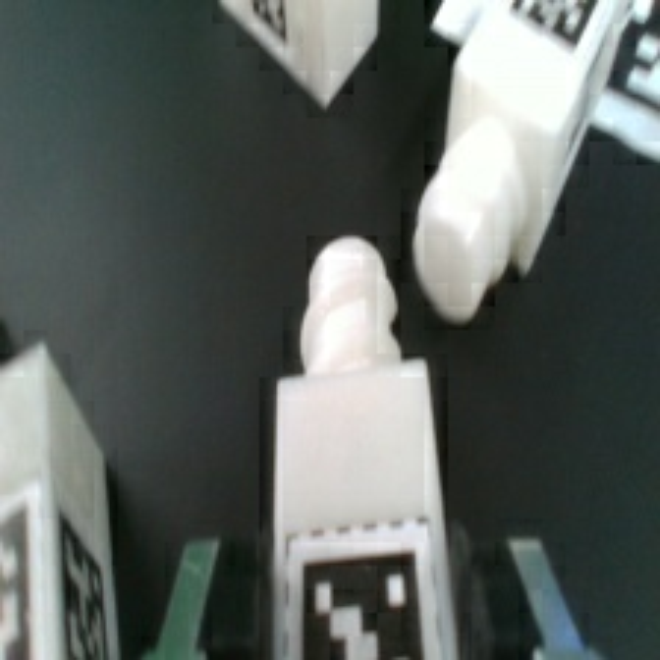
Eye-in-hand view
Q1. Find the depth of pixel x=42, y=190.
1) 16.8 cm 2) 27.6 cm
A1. 1

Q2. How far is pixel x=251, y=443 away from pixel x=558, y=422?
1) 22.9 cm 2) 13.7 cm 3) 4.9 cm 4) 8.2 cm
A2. 4

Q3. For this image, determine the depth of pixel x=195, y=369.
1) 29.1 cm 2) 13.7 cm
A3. 2

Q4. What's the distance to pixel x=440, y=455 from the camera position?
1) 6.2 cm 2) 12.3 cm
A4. 2

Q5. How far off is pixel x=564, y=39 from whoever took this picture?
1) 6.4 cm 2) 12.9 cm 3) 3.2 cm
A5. 2

